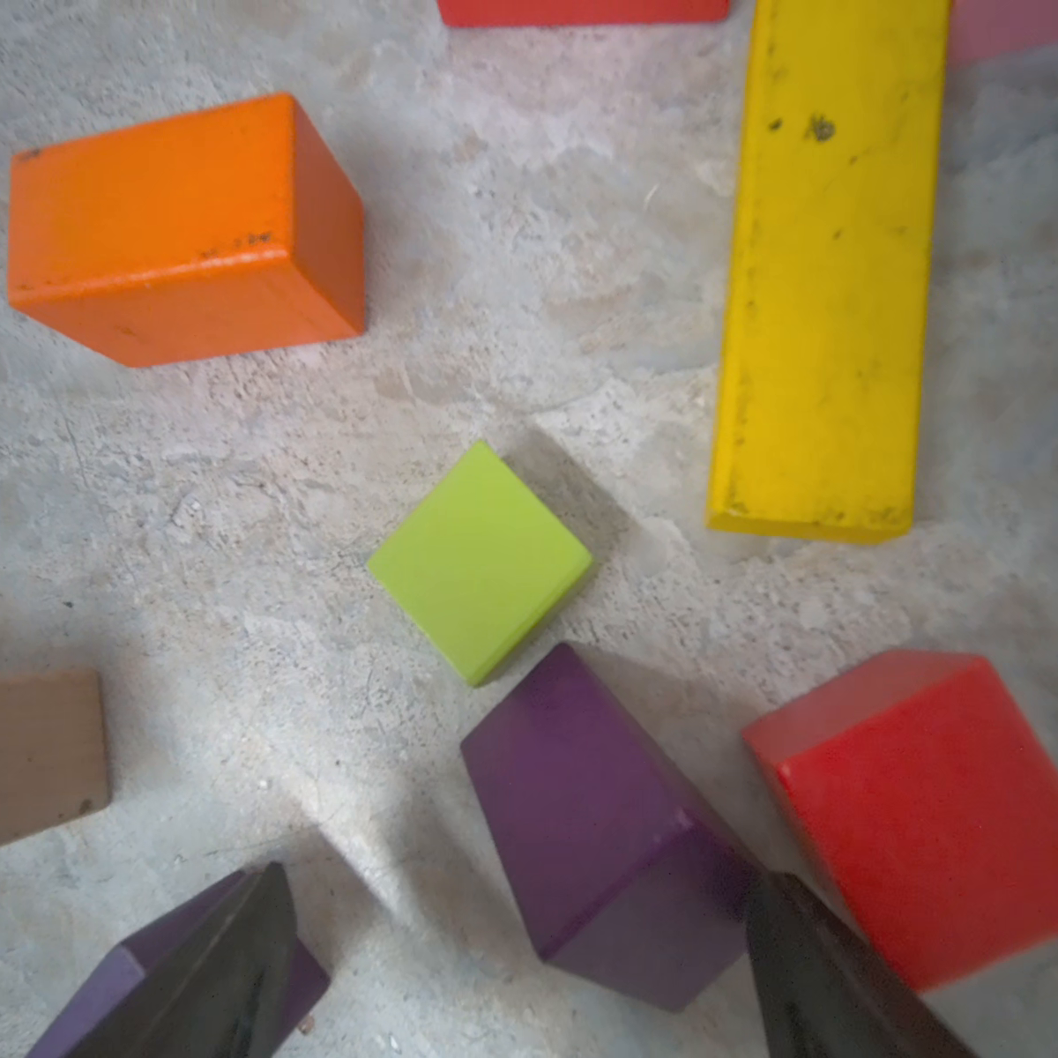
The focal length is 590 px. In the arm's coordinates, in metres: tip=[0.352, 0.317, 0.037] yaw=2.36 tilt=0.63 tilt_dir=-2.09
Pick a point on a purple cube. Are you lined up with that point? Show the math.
Purple cube: at (629, 868)
Going straight down, the gripper lands at: (526, 891)
Gap right in the image ~ 0.016 m
Gap up in the image ~ 0.008 m
Image right, in the arm's axes = (cos(yaw), sin(yaw)) = (cos(2.36), sin(2.36)) = (-0.710, 0.704)
Image up, in the arm's axes = (-sin(yaw), cos(yaw)) = (-0.704, -0.710)
Move = gap right * image right + gap up * image up = 0.016 * (-0.710, 0.704) + 0.008 * (-0.704, -0.710) = (-0.017, 0.006) m
Goal = tip + move = (0.352, 0.317) + (-0.017, 0.006) = (0.335, 0.323) m
Length of the move = sqrt((-0.017)**2 + 0.006**2) = 0.018 m
Lined up (within 0.02 m)? 0.018 < 0.02, so yes
